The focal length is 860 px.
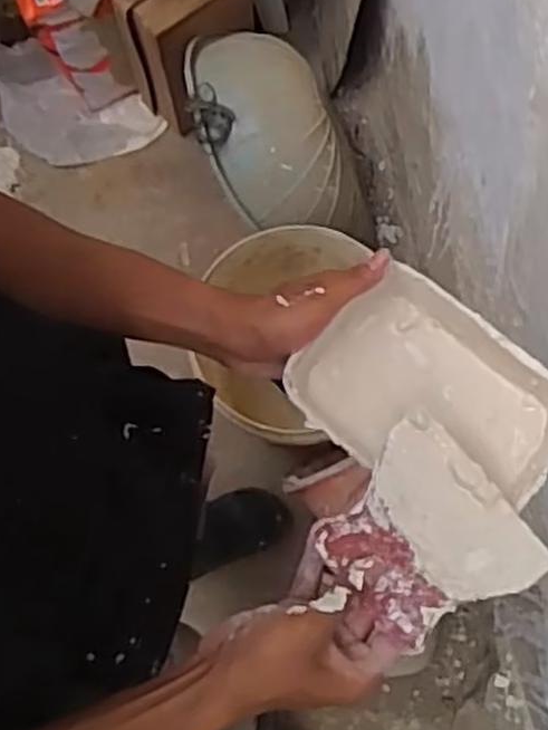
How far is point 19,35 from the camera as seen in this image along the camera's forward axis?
182.6 cm

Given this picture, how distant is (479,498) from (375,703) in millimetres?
1121

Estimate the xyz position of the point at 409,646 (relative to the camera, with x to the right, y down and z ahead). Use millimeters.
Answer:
(80, 167, 506)

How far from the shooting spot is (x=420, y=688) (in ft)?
4.91

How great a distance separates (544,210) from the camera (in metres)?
0.85

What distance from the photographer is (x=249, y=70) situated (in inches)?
54.42

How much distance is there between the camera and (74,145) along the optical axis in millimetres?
1751

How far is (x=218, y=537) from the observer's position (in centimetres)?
149.0

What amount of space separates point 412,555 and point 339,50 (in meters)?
1.38

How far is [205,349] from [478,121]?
0.61 meters

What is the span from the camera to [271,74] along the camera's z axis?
1.38 m

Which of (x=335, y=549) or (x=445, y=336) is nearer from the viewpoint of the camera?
(x=335, y=549)

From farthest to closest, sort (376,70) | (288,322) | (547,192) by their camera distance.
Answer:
(376,70), (547,192), (288,322)

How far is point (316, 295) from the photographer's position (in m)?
0.55

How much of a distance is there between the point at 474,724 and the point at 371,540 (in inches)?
42.59

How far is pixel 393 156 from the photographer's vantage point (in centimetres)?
168.3

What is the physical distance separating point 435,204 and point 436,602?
3.073ft

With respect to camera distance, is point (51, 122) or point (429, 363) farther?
point (51, 122)

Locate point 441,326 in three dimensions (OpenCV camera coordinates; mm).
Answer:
(115, -26, 586)

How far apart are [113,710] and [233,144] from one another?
1.02 meters

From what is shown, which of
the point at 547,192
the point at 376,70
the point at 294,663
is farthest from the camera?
the point at 376,70

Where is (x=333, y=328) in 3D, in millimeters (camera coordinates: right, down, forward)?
(41, -25, 589)
